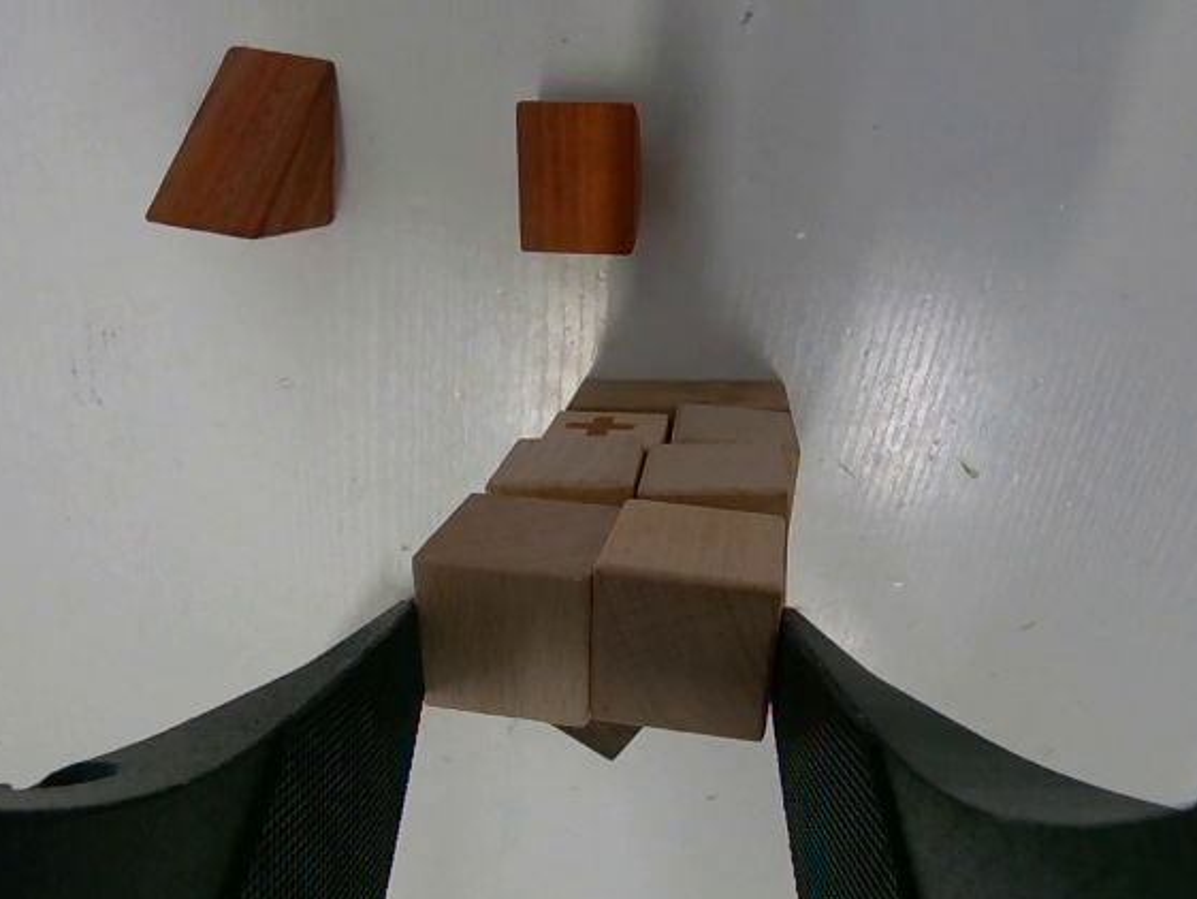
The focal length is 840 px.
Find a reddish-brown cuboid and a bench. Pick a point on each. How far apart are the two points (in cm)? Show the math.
Reddish-brown cuboid: at (577, 176), depth ≈ 20.9 cm
Bench: at (1018, 428), depth ≈ 24.0 cm
Offset across the image ≈ 13.9 cm
Depth offset = 24.0 - 20.9 = 3.1 cm
Total distance = √(offset across the image² + depth offset²) = √(13.9² + 3.1²) = 14.2 cm
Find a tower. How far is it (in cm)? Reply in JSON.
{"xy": [645, 466], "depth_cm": 17.7}
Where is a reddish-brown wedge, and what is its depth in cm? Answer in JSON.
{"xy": [250, 146], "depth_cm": 21.1}
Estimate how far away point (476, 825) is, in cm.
32.6
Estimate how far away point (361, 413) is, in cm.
26.1
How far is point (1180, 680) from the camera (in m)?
0.267
